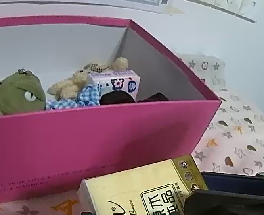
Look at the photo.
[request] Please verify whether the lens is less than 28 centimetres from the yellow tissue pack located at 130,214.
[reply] yes
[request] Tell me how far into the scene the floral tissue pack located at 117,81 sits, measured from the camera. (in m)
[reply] 0.334 metres or so.
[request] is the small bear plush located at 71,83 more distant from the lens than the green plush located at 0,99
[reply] yes
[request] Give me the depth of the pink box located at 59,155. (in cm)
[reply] The pink box located at 59,155 sits about 19.8 centimetres away.
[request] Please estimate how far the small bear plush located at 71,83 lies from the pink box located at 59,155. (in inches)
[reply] Estimated: 7.0 inches.
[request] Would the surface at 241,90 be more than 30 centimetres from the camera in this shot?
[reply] yes
